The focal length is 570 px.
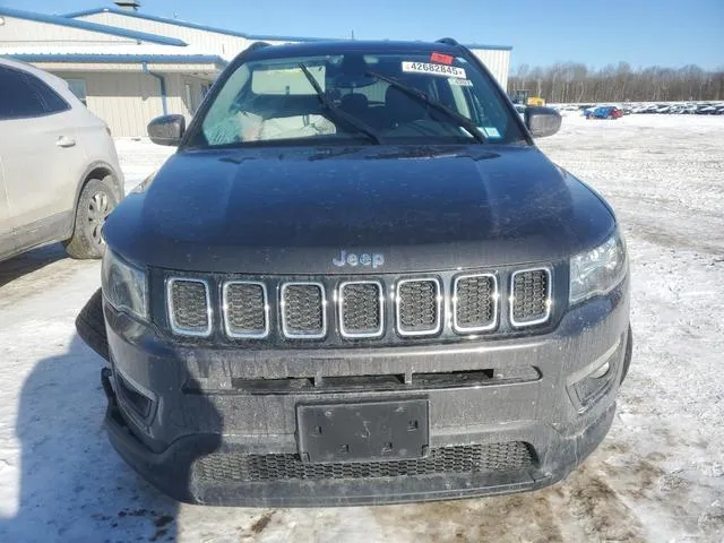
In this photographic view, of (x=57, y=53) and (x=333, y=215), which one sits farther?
(x=57, y=53)

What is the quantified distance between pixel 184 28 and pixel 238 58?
106 feet

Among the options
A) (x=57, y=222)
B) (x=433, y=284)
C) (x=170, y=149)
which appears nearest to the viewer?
(x=433, y=284)

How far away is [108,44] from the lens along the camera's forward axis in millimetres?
26781

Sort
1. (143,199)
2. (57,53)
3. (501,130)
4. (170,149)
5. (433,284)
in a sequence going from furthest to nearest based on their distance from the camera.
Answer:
(57,53)
(170,149)
(501,130)
(143,199)
(433,284)

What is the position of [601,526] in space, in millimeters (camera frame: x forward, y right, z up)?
(2008, 836, -891)

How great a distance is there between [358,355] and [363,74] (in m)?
1.96

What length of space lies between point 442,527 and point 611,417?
707 mm

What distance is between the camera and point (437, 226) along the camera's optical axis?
5.75 feet

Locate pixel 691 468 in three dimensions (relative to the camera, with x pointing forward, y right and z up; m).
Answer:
(2.30, 1.32, -0.79)

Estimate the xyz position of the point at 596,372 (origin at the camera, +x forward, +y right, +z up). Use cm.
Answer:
(189, 77, -33)

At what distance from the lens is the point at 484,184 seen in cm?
207

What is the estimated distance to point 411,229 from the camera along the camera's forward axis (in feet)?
5.70

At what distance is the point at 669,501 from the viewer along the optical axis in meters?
2.12

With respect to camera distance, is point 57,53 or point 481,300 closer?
point 481,300

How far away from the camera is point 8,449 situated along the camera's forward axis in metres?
2.46

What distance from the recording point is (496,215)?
183cm

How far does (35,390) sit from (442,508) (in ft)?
7.16

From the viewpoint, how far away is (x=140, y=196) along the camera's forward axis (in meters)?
2.24

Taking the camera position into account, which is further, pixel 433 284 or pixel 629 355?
pixel 629 355

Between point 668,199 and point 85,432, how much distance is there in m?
8.01

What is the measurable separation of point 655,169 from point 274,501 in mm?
12003

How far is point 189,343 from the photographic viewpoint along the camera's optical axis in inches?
67.2
